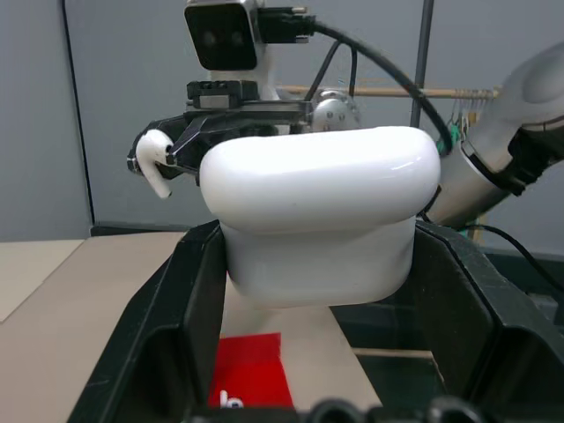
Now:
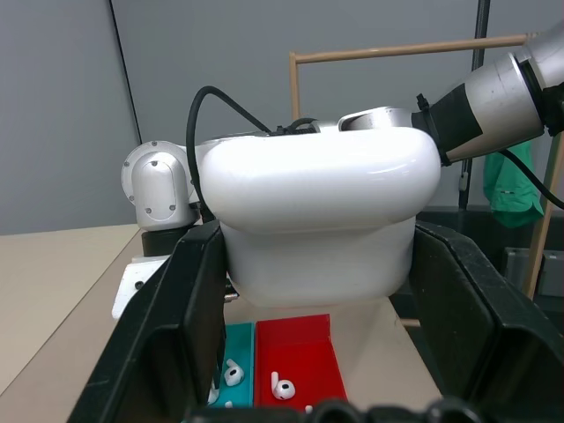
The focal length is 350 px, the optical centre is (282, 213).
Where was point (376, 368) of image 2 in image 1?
[326, 386]
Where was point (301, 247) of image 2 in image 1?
moved
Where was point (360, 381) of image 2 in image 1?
[310, 398]
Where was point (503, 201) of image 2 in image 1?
hidden
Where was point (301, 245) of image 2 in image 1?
moved
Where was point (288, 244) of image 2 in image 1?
moved
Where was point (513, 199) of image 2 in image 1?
hidden
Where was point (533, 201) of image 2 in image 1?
hidden
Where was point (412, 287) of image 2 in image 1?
on the gripper
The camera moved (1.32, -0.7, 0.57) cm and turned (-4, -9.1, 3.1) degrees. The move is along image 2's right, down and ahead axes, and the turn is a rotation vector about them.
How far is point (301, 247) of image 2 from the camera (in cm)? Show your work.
In image 1: it moved, so can't triangulate
Depth ≈ 8.6 cm
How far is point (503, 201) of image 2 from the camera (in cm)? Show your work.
In image 1: hidden, so can't triangulate
Depth ≈ 88.0 cm
